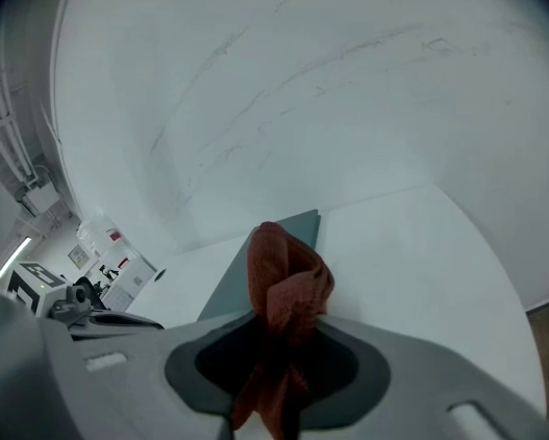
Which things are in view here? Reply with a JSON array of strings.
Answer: ["reddish-brown cloth", "gripper", "white table", "flat grey-green item", "scuffed white panel", "bright light", "background equipment"]
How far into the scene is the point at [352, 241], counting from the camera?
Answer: roughly 18.3cm
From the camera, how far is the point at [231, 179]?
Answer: roughly 31.8cm
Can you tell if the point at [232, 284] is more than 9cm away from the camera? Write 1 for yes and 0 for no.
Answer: 1
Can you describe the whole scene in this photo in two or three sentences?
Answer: A gripper holds a crumpled reddish-brown cloth above a white table, where a flat grey-green item lies. Behind the table is a scuffed white wall or panel. At the left, a cluttered part of the room can be seen, with equipment and a bright light.
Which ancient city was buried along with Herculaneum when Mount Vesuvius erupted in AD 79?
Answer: Pompeii
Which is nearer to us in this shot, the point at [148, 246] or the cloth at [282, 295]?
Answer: the cloth at [282, 295]
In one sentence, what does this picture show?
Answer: It shows a gripper holding a bunched-up reddish-brown cloth over a white table with a flat grey-green item on it.
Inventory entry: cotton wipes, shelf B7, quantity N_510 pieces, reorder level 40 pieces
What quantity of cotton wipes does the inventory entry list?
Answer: N_510 pieces
